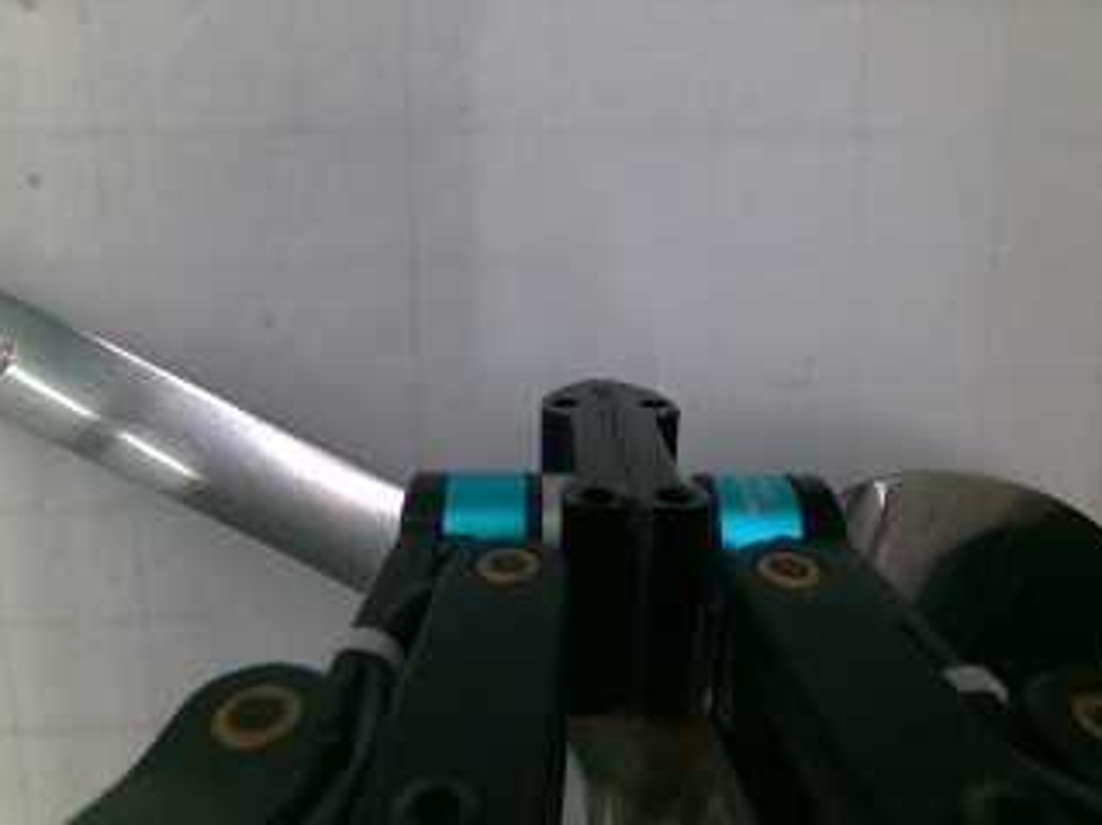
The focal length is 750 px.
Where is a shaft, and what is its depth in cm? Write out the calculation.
Location: (91, 402)
Endpoints: (59, 444), (107, 344)
Size in the image = √((107 - 59)² + (444 - 344)²) = 111 px
True size ≈ 1.6 cm
Distance from the camera = focal length × true size / size in the image = 750 × 1.6 / 111 = 10.8 cm
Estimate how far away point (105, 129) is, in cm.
11.3
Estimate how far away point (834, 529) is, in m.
0.070
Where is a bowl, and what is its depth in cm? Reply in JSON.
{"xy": [1007, 550], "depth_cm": 10.4}
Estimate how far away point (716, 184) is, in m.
0.119
